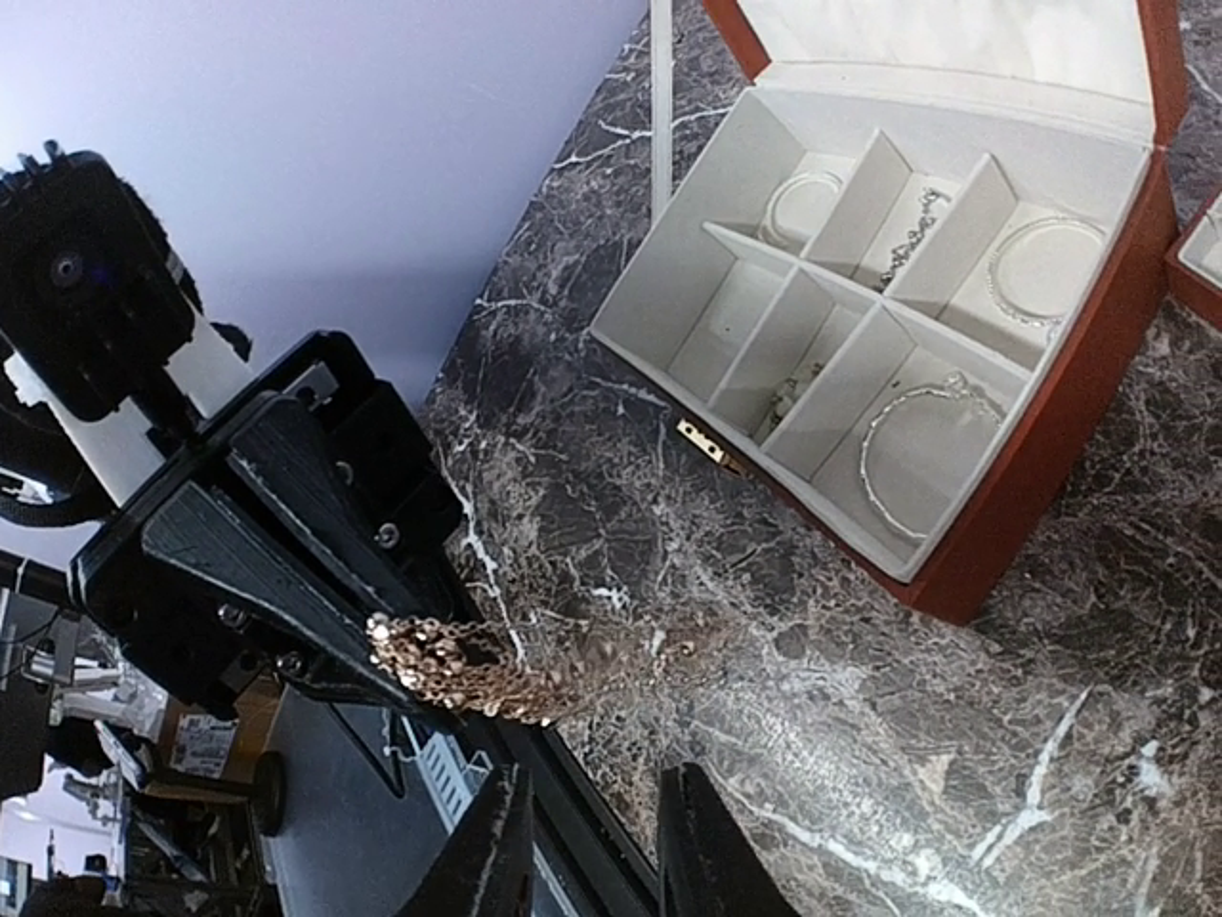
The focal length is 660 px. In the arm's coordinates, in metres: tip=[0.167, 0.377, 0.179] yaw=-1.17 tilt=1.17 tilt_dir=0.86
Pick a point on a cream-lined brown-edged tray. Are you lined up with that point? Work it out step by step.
Cream-lined brown-edged tray: at (871, 295)
Going straight down, the gripper lands at: (943, 766)
Offset right in the image ≈ 0.026 m (measured in the arm's xy plane; from this camera angle, the point appears left of the landing spot)
Offset up in the image ≈ 0.176 m
Image right, in the arm's axes = (cos(yaw), sin(yaw)) = (cos(-1.17), sin(-1.17)) = (0.390, -0.921)
Image up, in the arm's axes = (-sin(yaw), cos(yaw)) = (0.921, 0.390)
Move = offset right * image right + offset up * image up = 0.026 * (0.390, -0.921) + 0.176 * (0.921, 0.390) = (0.172, 0.045) m
Target = tip + move = (0.167, 0.377) + (0.172, 0.045) = (0.339, 0.422) m
Distance to move = sqrt(0.172^2 + 0.045^2) = 0.178 m
Lined up (within 0.02 m)? 0.178 >= 0.02, so no
